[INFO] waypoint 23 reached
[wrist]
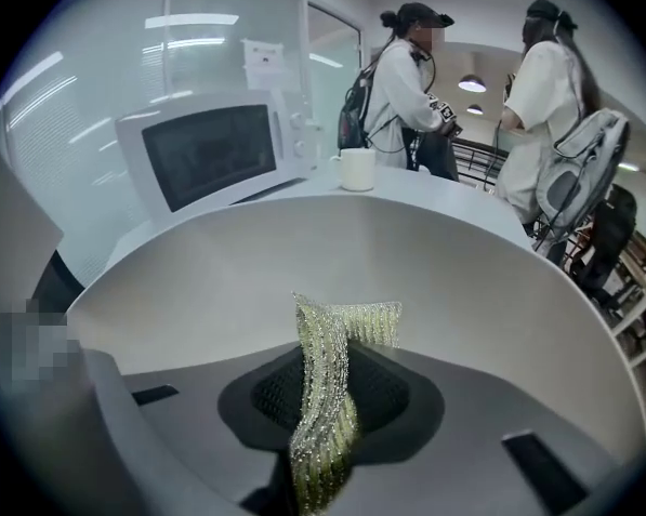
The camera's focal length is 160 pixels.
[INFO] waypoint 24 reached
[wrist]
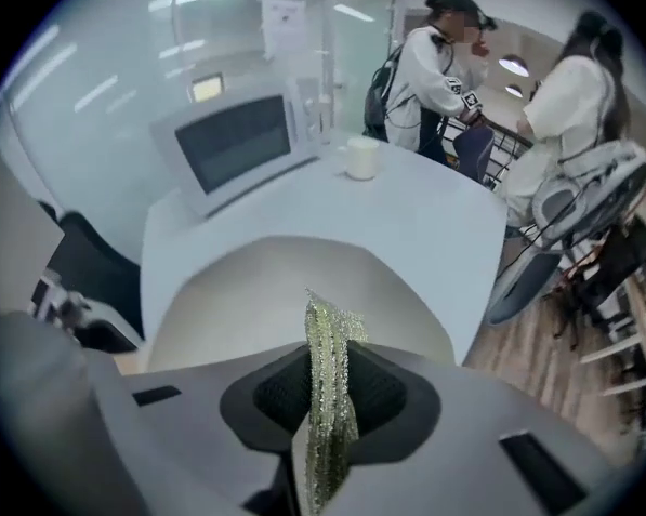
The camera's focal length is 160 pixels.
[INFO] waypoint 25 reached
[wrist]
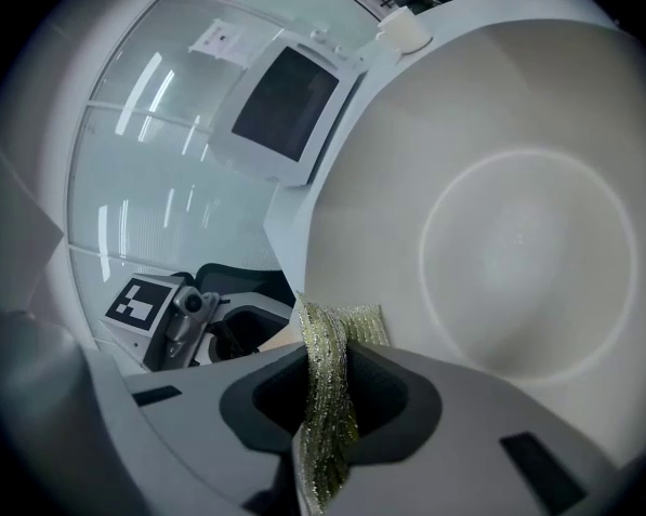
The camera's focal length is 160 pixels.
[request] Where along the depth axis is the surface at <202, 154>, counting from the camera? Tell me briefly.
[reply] Maybe 87.0 centimeters.
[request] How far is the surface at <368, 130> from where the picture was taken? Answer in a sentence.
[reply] Its depth is about 12.3 centimeters.
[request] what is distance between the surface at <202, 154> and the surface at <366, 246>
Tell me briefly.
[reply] About 131.1 centimeters, straight-line.
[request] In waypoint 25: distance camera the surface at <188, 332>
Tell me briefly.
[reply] Looks like 12.9 centimeters.
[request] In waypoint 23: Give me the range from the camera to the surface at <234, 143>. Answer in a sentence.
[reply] It's about 28.8 centimeters away.
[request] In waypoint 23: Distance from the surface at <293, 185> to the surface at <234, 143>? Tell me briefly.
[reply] Around 19.1 centimeters.
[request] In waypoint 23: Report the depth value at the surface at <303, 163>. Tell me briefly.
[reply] Roughly 43.8 centimeters from the viewpoint.
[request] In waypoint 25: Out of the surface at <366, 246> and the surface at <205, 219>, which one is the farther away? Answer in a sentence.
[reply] I'd go with the surface at <205, 219>.
